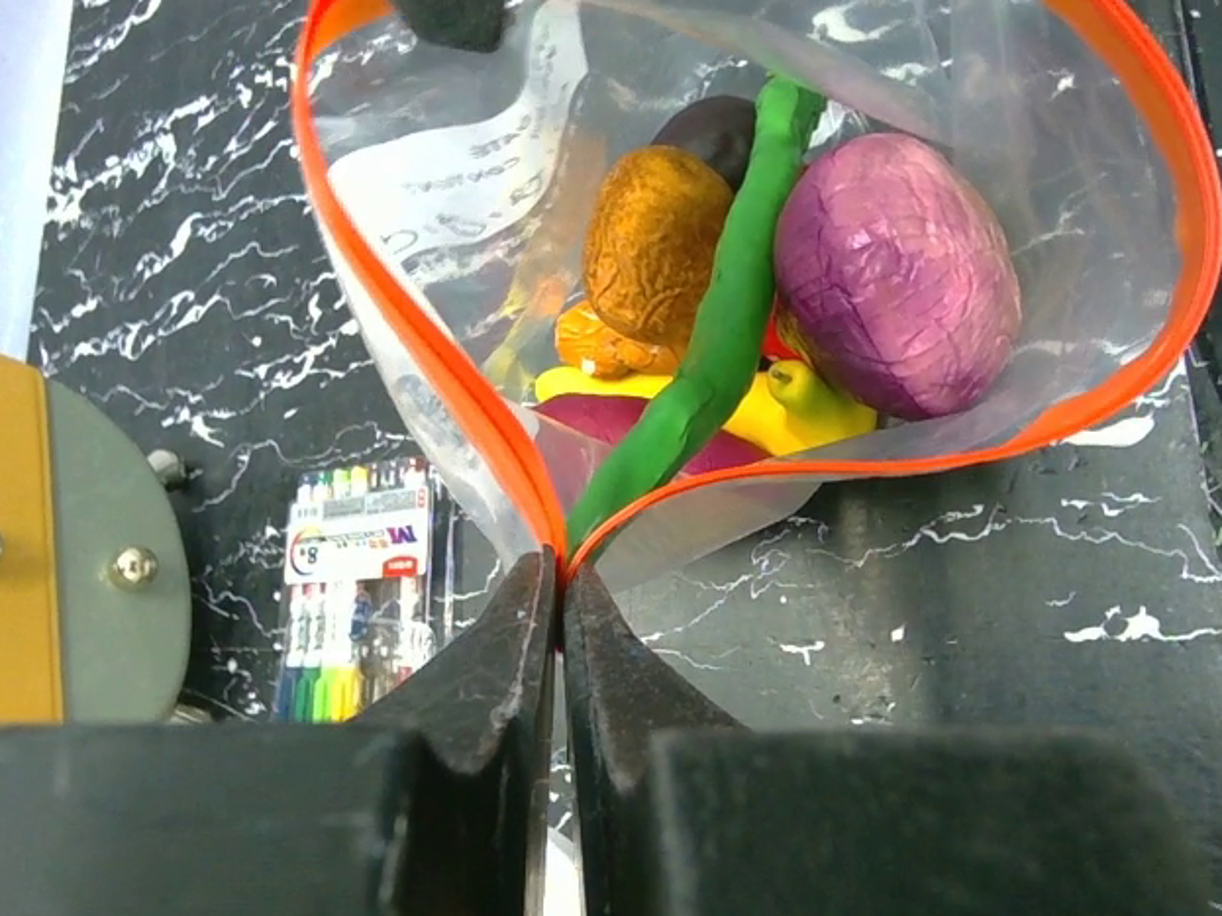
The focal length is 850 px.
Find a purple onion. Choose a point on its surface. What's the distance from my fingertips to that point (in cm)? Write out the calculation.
Where the fingertips would meet: at (559, 586), depth ≈ 14.9 cm
Purple onion: at (895, 269), depth ≈ 20.2 cm
Forward = object depth - fingertip depth = 20.2 - 14.9 = 5.3 cm
Right of the fingertips ≈ 7.9 cm
Down from the fingertips ≈ -6.9 cm
Total distance = sqrt(forward^2 + right^2 + down^2) = sqrt(5.3^2 + 7.9^2 + (-6.9)^2) = 11.8 cm
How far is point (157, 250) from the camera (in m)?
0.571
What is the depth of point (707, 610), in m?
0.336
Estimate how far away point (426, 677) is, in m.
0.093
